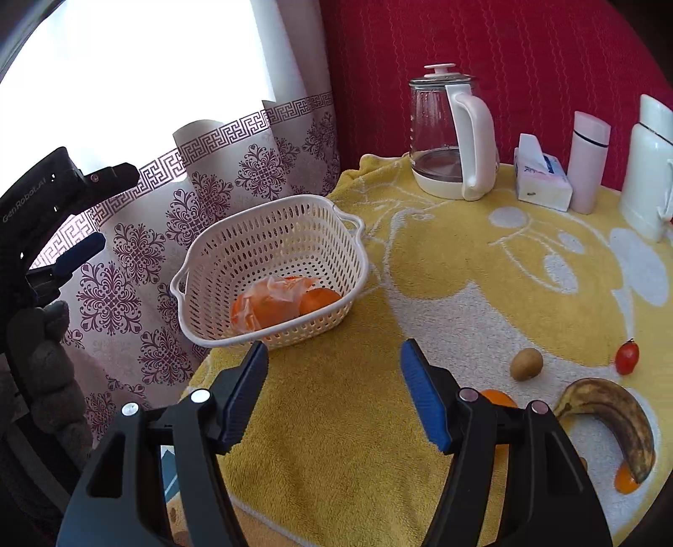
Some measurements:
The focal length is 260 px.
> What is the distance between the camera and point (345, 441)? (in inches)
About 6.2 inches from the camera.
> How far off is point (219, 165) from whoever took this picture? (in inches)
The depth is 20.4 inches.
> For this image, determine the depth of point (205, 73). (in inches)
Maybe 15.6 inches.
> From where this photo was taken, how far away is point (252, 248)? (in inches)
Point (252, 248) sits about 11.7 inches away.
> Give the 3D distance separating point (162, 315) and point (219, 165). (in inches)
Just about 14.1 inches.
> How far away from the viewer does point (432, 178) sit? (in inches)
Estimated at 14.0 inches.
